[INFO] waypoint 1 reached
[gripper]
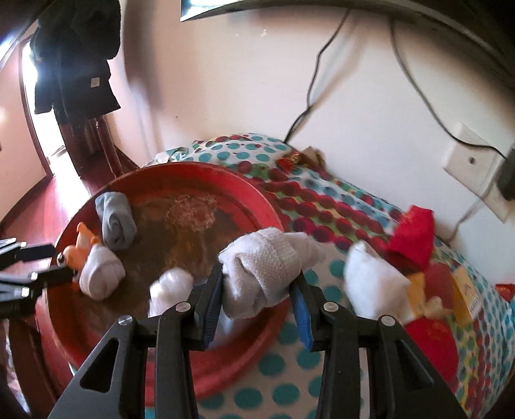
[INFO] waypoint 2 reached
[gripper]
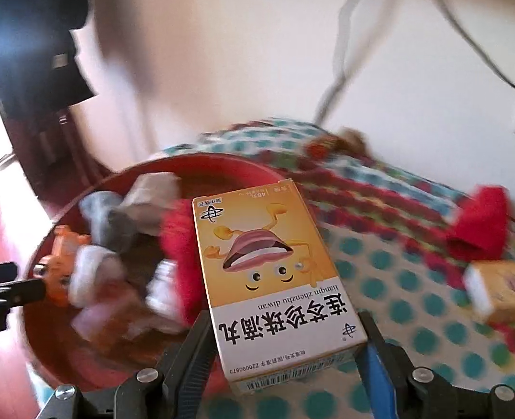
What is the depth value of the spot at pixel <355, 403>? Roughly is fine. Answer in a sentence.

The spot at pixel <355, 403> has a depth from the camera of 167 millimetres.

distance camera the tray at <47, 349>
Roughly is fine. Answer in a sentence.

The camera sees the tray at <47, 349> at a depth of 210 millimetres.

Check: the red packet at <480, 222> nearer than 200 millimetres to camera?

no

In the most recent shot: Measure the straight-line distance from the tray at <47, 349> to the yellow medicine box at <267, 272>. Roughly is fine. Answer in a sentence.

The distance from the tray at <47, 349> to the yellow medicine box at <267, 272> is 260 millimetres.

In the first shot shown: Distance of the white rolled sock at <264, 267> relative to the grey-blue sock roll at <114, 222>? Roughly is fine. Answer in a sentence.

The white rolled sock at <264, 267> lies at a distance from the grey-blue sock roll at <114, 222> of about 206 millimetres.

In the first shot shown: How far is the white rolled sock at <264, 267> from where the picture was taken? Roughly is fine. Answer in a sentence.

The camera is separated from the white rolled sock at <264, 267> by 90 millimetres.

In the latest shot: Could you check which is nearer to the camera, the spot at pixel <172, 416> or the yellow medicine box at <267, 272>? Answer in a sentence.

Between the spot at pixel <172, 416> and the yellow medicine box at <267, 272>, the lens is nearest to the spot at pixel <172, 416>.

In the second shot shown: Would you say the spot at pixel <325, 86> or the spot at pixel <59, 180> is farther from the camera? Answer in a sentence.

Given the spot at pixel <325, 86> and the spot at pixel <59, 180>, the farther one from the lens is the spot at pixel <59, 180>.

